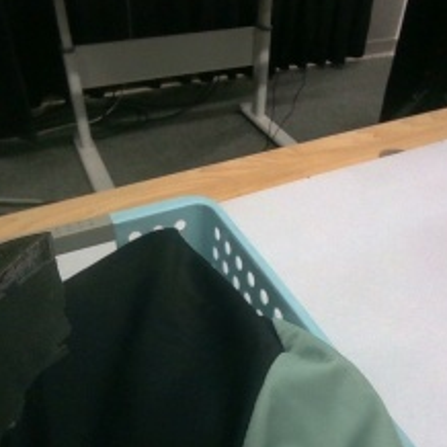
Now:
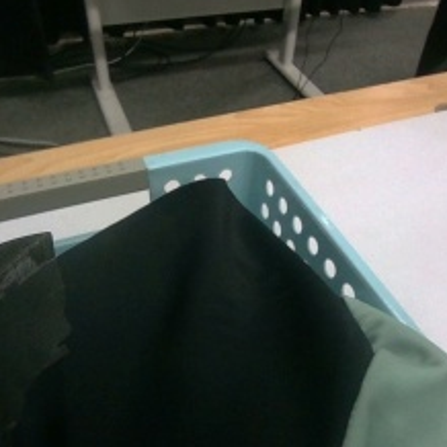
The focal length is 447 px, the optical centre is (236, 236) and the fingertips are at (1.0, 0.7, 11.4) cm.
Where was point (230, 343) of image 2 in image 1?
[173, 355]
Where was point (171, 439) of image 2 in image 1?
[126, 432]
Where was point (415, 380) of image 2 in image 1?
[309, 372]
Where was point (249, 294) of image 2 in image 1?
[190, 317]
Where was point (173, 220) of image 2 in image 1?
[132, 263]
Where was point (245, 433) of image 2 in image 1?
[180, 421]
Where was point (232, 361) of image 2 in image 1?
[173, 369]
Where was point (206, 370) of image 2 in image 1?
[153, 377]
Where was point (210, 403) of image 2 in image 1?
[156, 402]
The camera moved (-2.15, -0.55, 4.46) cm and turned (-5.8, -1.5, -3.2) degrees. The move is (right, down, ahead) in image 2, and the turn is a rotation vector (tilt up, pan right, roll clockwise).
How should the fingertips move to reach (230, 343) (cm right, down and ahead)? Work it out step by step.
Same point in image 1: (173, 355)
Lens distortion: small
With the camera's turn undone = (173, 355) rotated by (5.8, 1.5, 3.2) degrees = (181, 304)
Disparity in x = 181 − 230 = -49 px
Pixels from centre = 181 − 236 = -55 px
Depth = (focal length × move right − pixels from centre × move ahead) / disparity = (447 × (-2.15) − (-55) × 4.46) / (-49) = (-961.05 − (-245.3)) / (-49) = -715.75 / (-49) = 14.6 cm
Right of the camera = (x − centre x) × depth / focal length = (230 − 236) × 14.6 / 447 = -0.2 cm
Down from the camera = (y − centre y) × depth / focal length = (343 − 236) × 14.6 / 447 = 3.5 cm
Offset = (right, down, depth) − fingertips = (-0.2, 3.5, 14.6) − (1.0, 0.7, 11.4) = (-1.2, 2.8, 3.2) cm
Between the fingers? no
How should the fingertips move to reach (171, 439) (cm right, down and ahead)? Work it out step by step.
Same point in image 1: (126, 432)
Lens distortion: small
With the camera's turn undone = (126, 432) rotated by (5.8, 1.5, 3.2) degrees = (133, 373)
Disparity in y = 373 − 439 = -66 px
Pixels from centre = 373 − 236 = 137 px
Depth = (focal length × move down − pixels from centre × move ahead) / disparity = (447 × (-0.55) − 137 × 4.46) / (-66) = (-245.85 − 611.02) / (-66) = -856.87 / (-66) = 13.0 cm
Right of the camera = (x − centre x) × depth / focal length = (171 − 236) × 13.0 / 447 = -1.9 cm
Down from the camera = (y − centre y) × depth / focal length = (439 − 236) × 13.0 / 447 = 5.9 cm
Offset = (right, down, depth) − fingertips = (-1.9, 5.9, 13.0) − (1.0, 0.7, 11.4) = (-2.9, 5.2, 1.6) cm
Between the fingers? no
